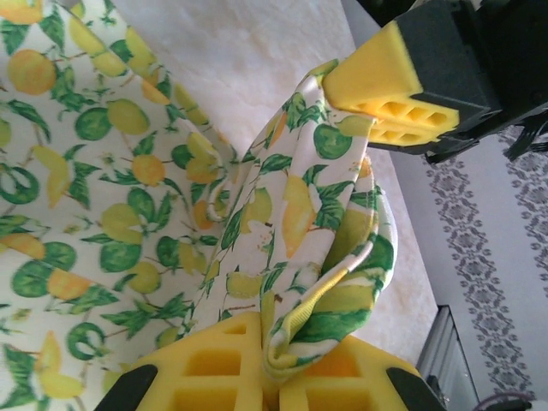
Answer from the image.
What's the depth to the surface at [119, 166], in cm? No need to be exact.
Looks like 20 centimetres.
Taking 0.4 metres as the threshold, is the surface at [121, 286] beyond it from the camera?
nope
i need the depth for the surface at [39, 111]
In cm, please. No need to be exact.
The depth is 18 centimetres.
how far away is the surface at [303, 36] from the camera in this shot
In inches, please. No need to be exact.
Its depth is about 19 inches.
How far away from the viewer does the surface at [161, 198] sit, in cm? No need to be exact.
It's about 22 centimetres away.
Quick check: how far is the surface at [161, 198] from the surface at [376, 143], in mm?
Approximately 135 millimetres.
